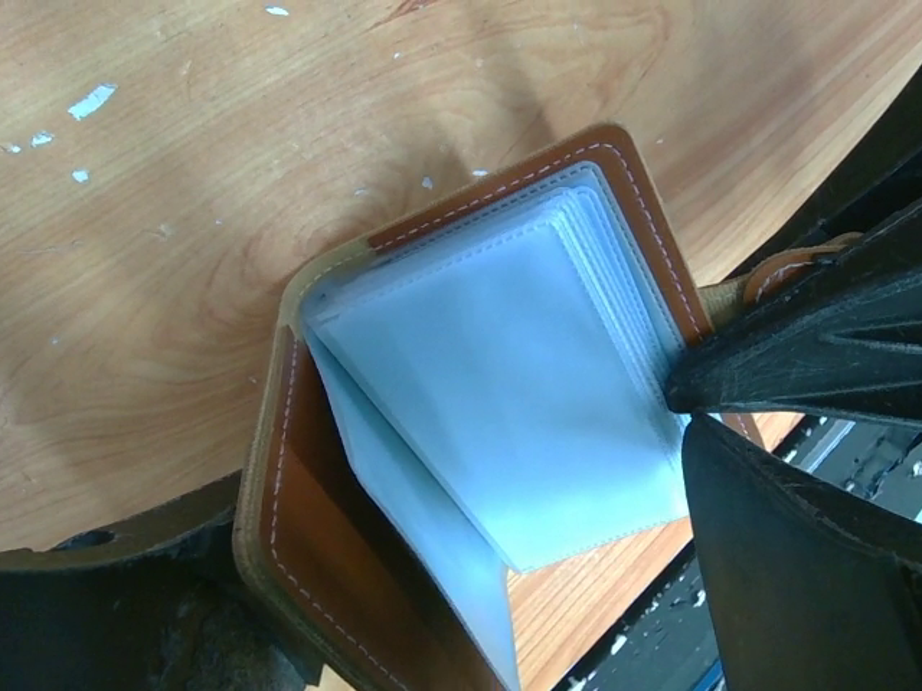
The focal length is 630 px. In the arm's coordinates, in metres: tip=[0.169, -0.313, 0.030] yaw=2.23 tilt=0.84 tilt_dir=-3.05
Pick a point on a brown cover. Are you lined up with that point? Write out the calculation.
Brown cover: at (329, 567)
Going straight down, the gripper lands at: (524, 424)
Gap right in the picture ≈ -0.054 m
Gap up in the picture ≈ -0.005 m
Picture right, in the arm's axes = (cos(yaw), sin(yaw)) = (cos(2.23), sin(2.23)) = (-0.612, 0.790)
Picture up, in the arm's axes = (-sin(yaw), cos(yaw)) = (-0.790, -0.612)
Move = gap right · picture right + gap up · picture up = -0.054 · (-0.612, 0.790) + (-0.005) · (-0.790, -0.612) = (0.037, -0.040) m
New position = tip + move = (0.169, -0.313) + (0.037, -0.040) = (0.206, -0.353) m
Distance to move = √(0.037² + (-0.040)²) = 0.054 m
Lined up (within 0.02 m)? 0.054 ≥ 0.02, so no
